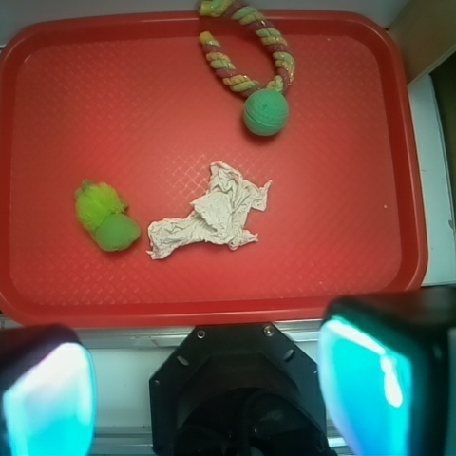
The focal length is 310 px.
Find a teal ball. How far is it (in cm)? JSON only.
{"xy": [265, 112], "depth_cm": 27.0}
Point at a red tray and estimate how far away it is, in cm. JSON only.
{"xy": [54, 115], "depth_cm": 30.5}
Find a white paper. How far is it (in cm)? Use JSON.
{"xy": [211, 215], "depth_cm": 27.0}
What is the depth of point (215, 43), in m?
0.299
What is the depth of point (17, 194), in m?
0.298
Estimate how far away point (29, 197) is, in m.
0.298
